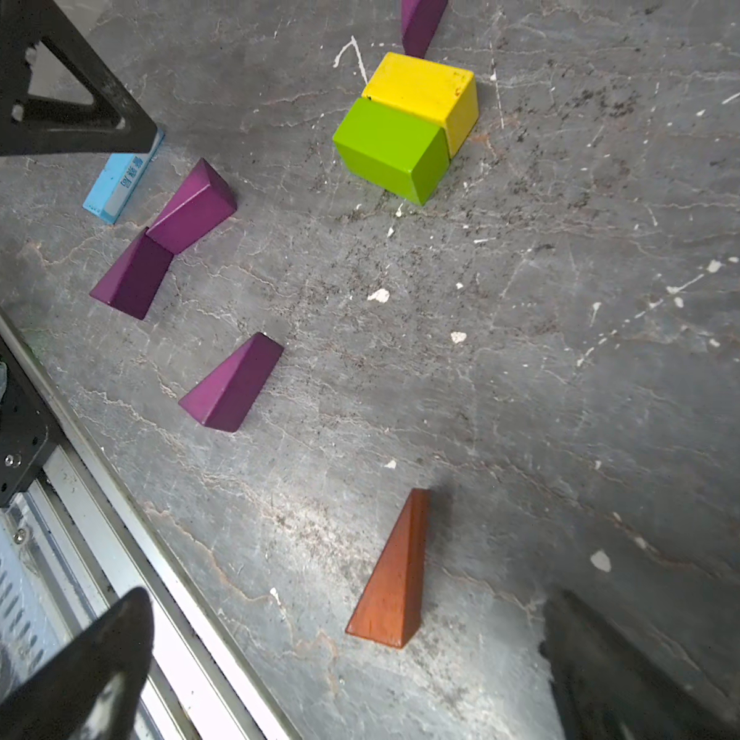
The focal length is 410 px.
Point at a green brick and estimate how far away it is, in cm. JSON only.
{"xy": [391, 147], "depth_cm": 22.7}
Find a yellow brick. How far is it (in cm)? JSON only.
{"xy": [416, 86], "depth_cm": 23.0}
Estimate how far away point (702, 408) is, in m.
0.173
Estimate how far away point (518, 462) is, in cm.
19.4
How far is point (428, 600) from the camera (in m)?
0.193
